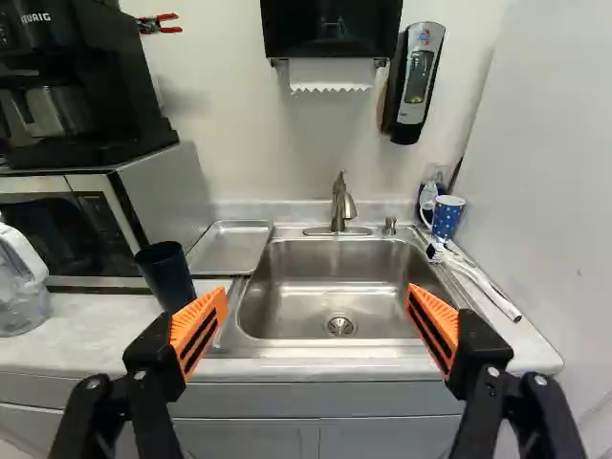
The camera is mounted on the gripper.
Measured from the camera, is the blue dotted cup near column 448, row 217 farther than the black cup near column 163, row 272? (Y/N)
Y
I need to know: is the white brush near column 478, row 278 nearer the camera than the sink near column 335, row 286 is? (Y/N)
Y
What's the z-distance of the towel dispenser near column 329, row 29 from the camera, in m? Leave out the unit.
0.436
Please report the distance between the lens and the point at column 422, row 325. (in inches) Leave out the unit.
6.0
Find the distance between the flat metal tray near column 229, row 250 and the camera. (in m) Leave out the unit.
0.723
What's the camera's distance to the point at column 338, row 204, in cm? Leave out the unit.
70.6
